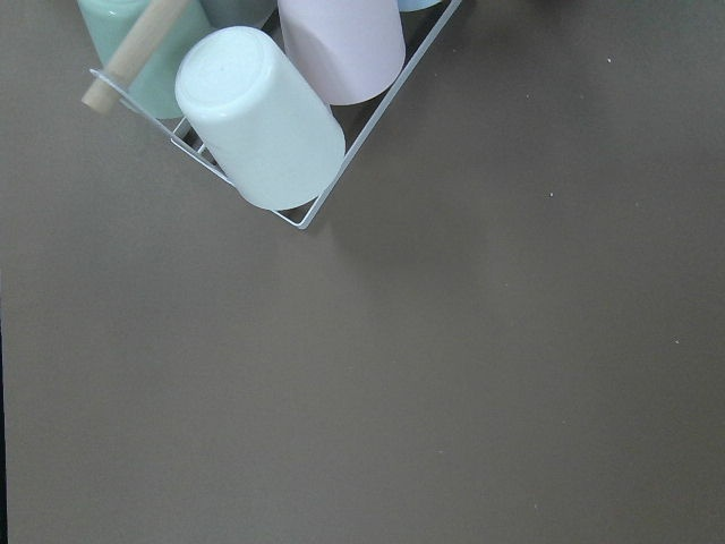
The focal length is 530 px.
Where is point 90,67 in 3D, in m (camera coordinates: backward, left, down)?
(-0.456, 0.237, -0.180)

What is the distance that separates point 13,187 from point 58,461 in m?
0.235

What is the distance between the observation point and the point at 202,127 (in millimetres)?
265

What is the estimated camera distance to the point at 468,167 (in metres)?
0.402

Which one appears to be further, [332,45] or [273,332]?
[273,332]

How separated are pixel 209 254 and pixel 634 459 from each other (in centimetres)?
34.6

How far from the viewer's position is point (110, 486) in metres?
0.411

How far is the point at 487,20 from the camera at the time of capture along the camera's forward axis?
0.413 meters

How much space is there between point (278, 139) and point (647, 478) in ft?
1.073

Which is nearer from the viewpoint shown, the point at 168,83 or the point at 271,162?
the point at 271,162

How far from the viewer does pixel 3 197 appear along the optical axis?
45.4cm

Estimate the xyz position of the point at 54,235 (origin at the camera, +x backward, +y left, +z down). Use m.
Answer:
(-0.443, 0.259, -0.034)

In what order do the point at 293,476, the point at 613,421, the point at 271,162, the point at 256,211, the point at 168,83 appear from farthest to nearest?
1. the point at 256,211
2. the point at 293,476
3. the point at 613,421
4. the point at 168,83
5. the point at 271,162

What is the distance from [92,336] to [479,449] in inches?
12.46

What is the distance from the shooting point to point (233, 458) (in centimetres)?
40.1

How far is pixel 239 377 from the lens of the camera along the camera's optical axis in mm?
407

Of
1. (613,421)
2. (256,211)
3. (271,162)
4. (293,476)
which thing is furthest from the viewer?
(256,211)

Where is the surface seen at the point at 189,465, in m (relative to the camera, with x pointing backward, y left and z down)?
(-0.405, 0.133, 0.146)

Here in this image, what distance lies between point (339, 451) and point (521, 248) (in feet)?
0.662

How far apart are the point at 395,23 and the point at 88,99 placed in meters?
0.174

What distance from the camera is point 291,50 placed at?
0.306m

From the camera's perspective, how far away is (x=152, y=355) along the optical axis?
0.419m

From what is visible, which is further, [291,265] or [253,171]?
[291,265]
